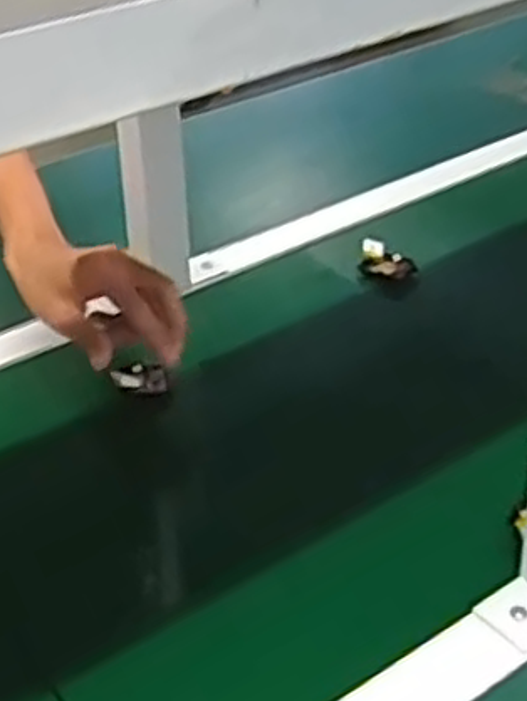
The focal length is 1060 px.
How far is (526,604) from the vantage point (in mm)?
632

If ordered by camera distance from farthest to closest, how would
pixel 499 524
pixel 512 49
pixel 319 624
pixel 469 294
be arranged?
pixel 512 49 > pixel 469 294 > pixel 319 624 > pixel 499 524

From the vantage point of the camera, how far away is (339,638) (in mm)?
767

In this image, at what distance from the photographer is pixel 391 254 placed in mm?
929

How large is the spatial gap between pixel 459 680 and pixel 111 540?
1.053 ft

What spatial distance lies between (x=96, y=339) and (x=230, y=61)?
1.354ft

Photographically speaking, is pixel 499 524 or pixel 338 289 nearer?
pixel 499 524

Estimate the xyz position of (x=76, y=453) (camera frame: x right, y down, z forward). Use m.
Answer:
(-0.142, 0.077, 0.802)

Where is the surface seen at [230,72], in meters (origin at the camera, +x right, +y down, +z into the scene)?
(-0.011, -0.098, 0.366)

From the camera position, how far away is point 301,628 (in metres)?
0.78

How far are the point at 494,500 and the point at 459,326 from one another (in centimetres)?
24.3

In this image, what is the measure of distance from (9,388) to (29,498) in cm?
8.5

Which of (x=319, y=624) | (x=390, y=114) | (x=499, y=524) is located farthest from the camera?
(x=390, y=114)

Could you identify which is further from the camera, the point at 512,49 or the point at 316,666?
the point at 512,49

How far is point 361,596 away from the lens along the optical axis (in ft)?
2.50

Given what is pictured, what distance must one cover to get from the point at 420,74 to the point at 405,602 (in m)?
0.67

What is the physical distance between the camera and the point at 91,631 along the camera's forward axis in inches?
32.50

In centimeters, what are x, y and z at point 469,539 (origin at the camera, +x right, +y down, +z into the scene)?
(13.1, 12.0, 71.8)

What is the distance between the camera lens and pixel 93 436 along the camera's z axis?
0.80m

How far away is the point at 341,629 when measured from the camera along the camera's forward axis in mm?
768

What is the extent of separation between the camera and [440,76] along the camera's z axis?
3.907ft

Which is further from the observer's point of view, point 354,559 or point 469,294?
point 469,294

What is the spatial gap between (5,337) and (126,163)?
17.9cm
